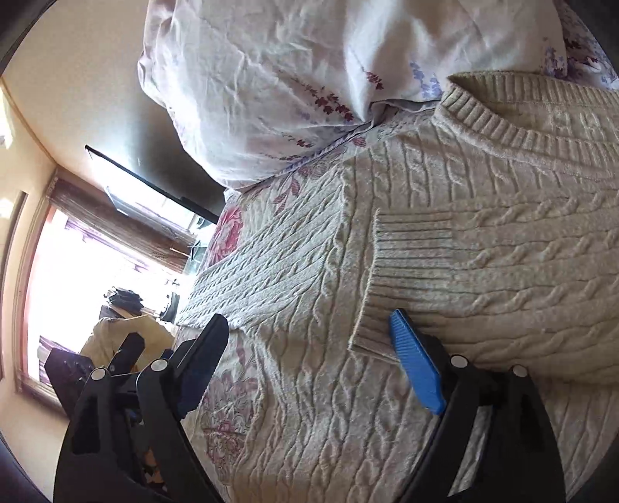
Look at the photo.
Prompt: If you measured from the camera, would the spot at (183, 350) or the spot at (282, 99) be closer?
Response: The spot at (183, 350).

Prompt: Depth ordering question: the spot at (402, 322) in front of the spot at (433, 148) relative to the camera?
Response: Yes.

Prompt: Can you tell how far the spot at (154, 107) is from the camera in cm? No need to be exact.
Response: 48 cm.

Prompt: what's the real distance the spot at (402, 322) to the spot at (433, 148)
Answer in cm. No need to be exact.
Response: 12 cm.

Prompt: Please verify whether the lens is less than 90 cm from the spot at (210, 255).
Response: Yes.

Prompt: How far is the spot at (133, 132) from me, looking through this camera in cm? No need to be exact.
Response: 57 cm.

